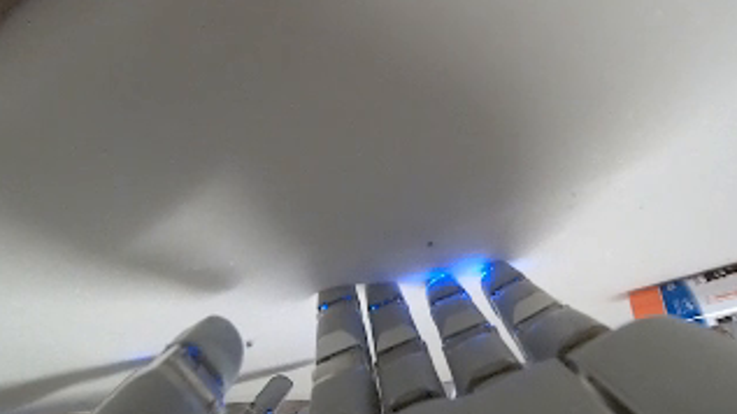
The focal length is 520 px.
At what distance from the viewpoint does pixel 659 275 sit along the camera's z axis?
9.98 inches

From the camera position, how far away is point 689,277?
27.8 cm

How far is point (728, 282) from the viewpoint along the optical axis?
267 mm

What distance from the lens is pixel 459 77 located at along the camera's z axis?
0.279 feet

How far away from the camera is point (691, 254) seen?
0.717 feet
